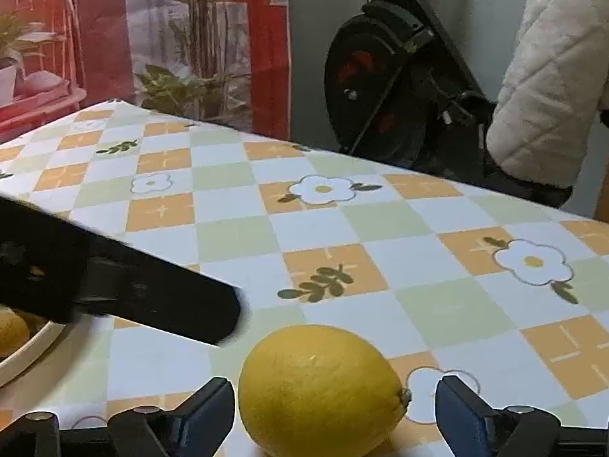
Operator: What's the minimum gripper opening that fits around the lemon near (322, 397), in inches?
Robot: Approximately 2 in.
Operator: Report the depth value at the exercise bike. Give it in inches.
Robot: Approximately 47 in.
Operator: What's the distance from my viewpoint to the lemon near (322, 397), in inches?
Robot: Approximately 7 in.
Operator: Straight-line distance, the lemon near (322, 397) to the exercise bike near (406, 102), in inches?
Robot: Approximately 45 in.
